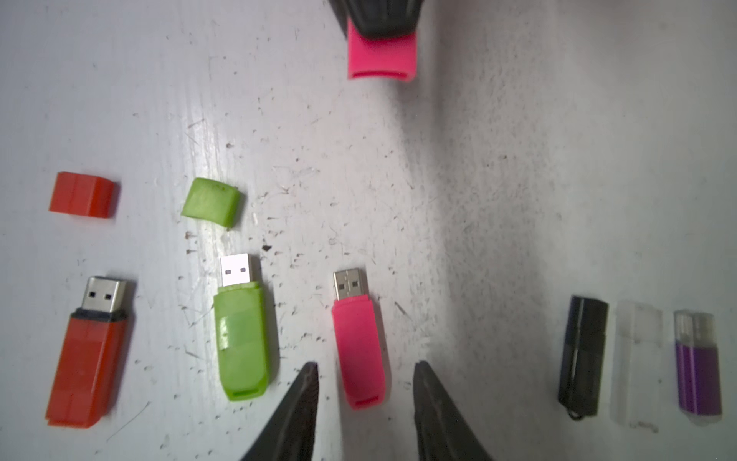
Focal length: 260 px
width across the pink usb drive at 359,347 (inches) = 0.7
less depth (the pink usb drive at 359,347 vs the white table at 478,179) = pink usb drive
depth reading for the red drive at 89,359 (inches) = 4.0
distance from camera to the green drive at 241,343 (inches) = 4.2
the black drive at 581,352 camera depth (inches) = 4.9
estimated 3D distance, the red drive at 89,359 to the pink usb drive at 359,347 (inches) = 4.2
